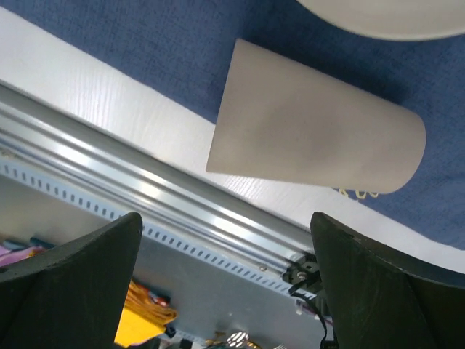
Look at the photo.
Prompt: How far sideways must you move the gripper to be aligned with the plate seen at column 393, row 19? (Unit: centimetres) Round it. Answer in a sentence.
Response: Relative to the jaws, the side-to-side position of the plate seen at column 393, row 19 is 9 centimetres right.

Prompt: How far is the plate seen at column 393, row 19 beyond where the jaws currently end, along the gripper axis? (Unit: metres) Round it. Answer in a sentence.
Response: The fingertips would draw level with the plate seen at column 393, row 19 after a forward move of 0.09 metres.

